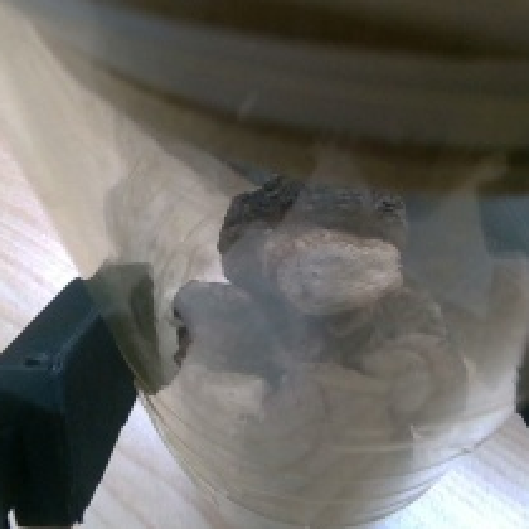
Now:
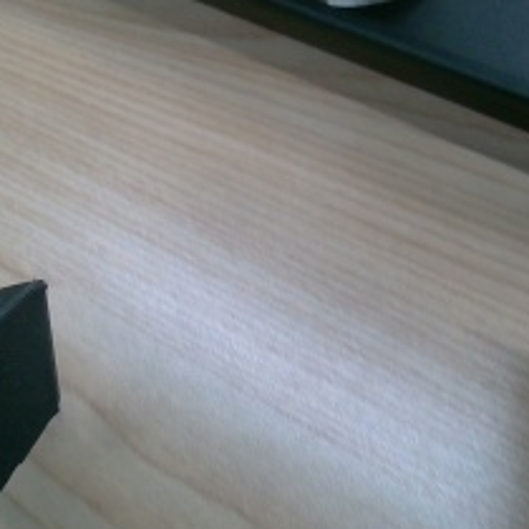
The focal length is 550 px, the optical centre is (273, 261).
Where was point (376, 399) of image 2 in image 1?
out of view
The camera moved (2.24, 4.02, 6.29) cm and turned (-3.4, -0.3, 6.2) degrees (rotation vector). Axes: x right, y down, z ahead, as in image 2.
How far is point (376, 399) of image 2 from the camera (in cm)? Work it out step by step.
Same point in image 1: out of view, so can't triangulate
Depth ≈ 10.4 cm
